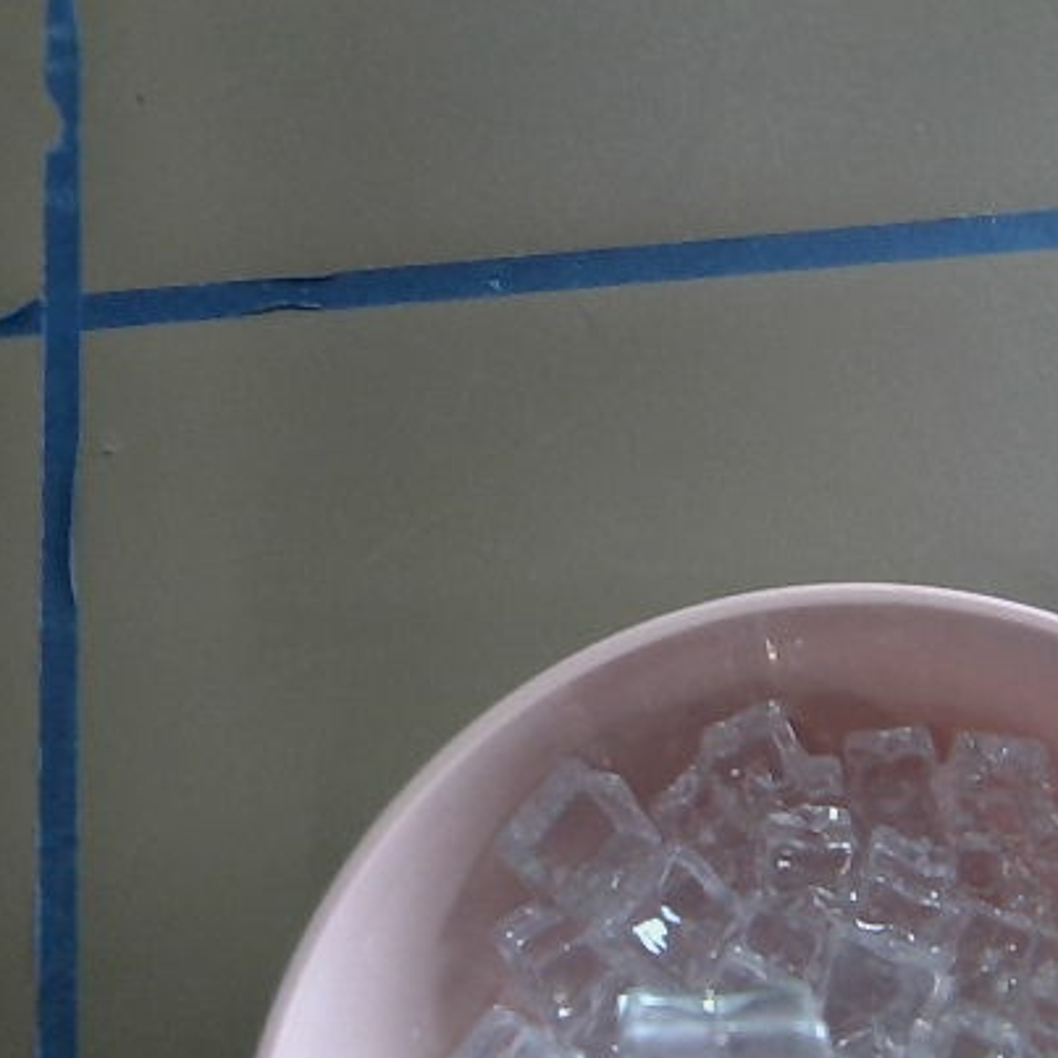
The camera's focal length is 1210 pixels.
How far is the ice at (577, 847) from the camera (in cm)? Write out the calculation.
True size ≈ 2.8 cm
Opposite edges: (538, 894), (628, 788)
Size in the image = sqrt((628 - 538)^2 + (894 - 788)^2) = 139 px
Distance = focal length * true size / size in the image = 1210 * 2.8 / 139 = 24.4 cm
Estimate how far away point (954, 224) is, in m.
0.314
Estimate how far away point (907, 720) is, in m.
0.257
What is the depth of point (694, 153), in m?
0.320
